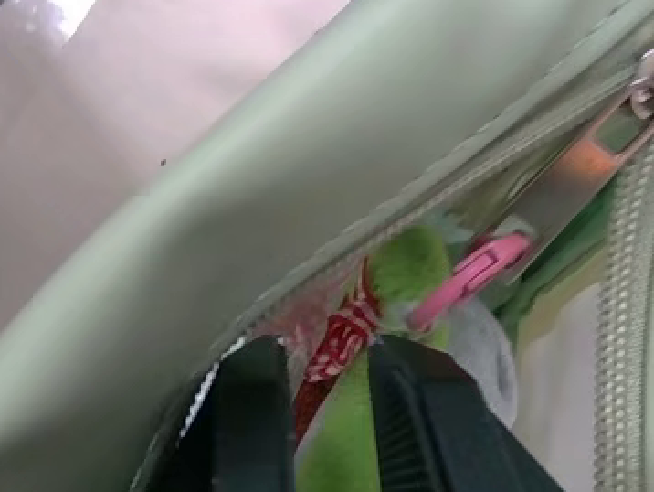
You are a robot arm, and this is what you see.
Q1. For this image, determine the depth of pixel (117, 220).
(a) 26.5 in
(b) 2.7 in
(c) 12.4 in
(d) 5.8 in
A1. b

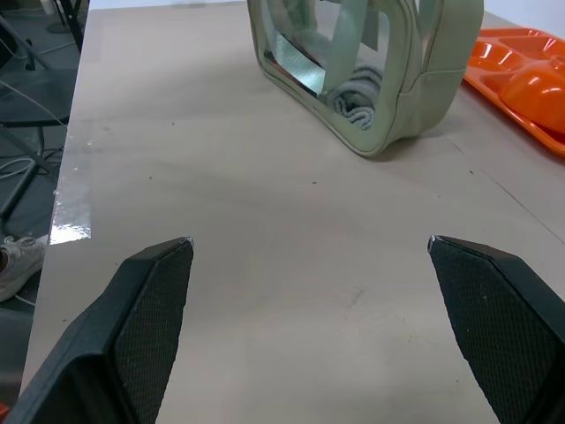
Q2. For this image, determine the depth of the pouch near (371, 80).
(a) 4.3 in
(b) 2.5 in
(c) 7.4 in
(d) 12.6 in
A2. d

